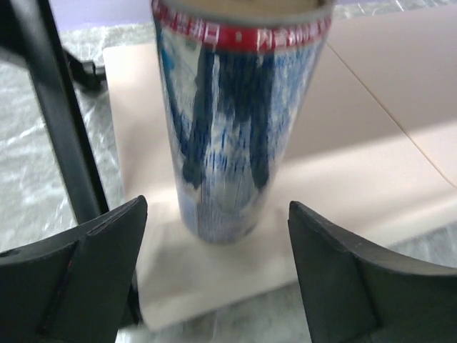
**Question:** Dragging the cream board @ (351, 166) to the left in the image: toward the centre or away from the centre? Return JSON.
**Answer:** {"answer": "toward the centre"}

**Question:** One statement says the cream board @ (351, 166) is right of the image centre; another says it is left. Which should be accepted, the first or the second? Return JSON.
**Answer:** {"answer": "the first"}

